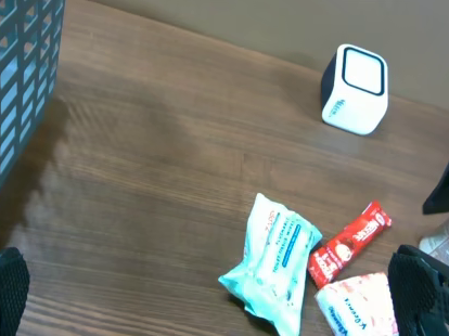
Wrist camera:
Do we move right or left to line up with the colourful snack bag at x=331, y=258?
right
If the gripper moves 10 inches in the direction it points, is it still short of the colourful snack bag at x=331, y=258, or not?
no
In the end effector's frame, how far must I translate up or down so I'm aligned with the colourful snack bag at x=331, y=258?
down 7.7 inches
